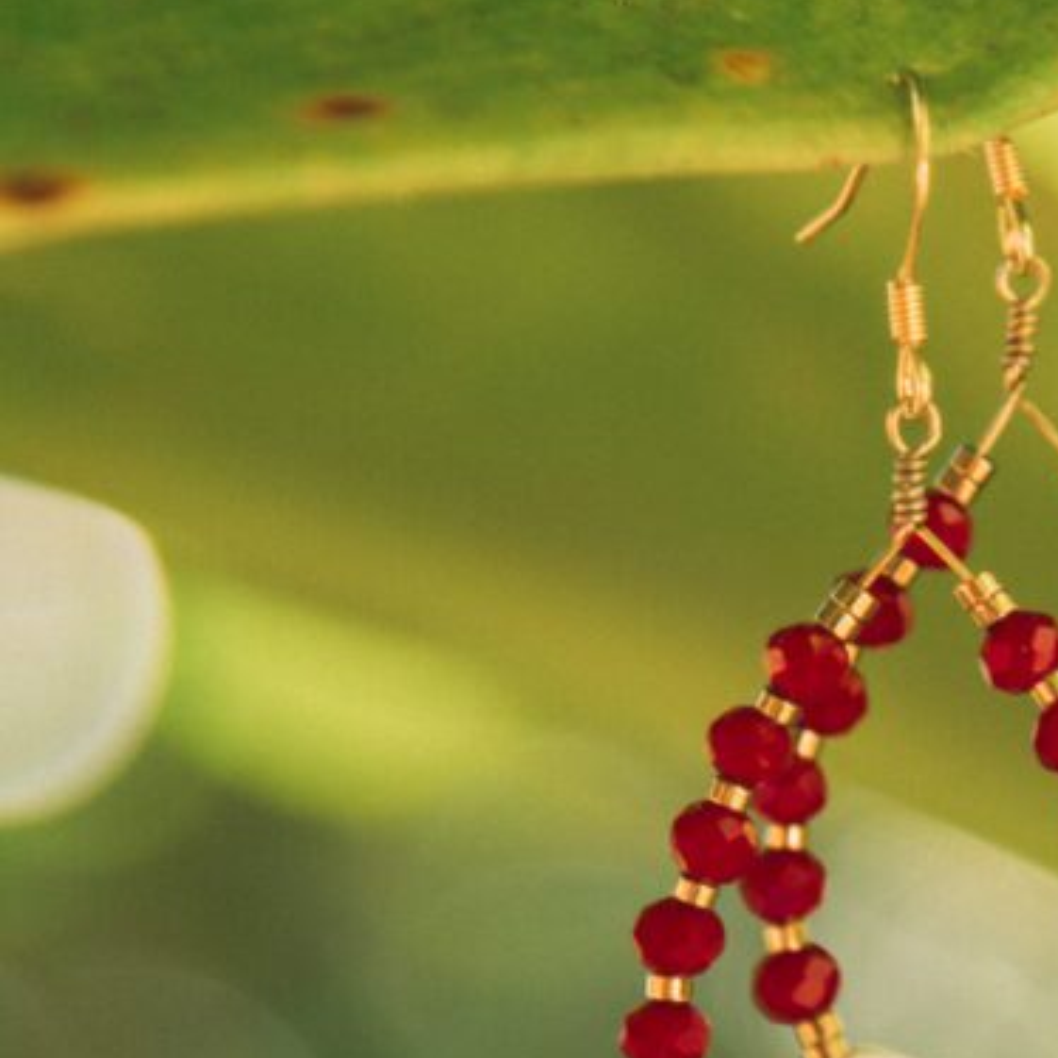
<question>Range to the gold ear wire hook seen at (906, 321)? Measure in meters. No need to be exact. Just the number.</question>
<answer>0.22</answer>
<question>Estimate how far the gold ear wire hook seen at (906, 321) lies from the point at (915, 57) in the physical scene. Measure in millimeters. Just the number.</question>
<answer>61</answer>
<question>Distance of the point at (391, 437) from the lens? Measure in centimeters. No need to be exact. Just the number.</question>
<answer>25</answer>
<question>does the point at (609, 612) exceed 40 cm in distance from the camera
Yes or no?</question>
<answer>No</answer>
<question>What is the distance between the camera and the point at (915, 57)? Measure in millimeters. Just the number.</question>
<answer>158</answer>
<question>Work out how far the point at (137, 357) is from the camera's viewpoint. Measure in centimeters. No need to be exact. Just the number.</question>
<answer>25</answer>
